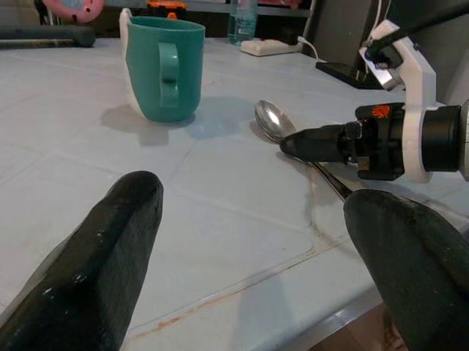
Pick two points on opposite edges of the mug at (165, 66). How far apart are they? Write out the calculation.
Real size ≈ 7.5 cm
Opposite edges: (124, 64), (201, 69)
Size in pixels = √((201 - 124)² + (69 - 64)²) = 77 px
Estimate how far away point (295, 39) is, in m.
0.765
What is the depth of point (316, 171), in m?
0.273
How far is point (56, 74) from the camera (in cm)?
42.4
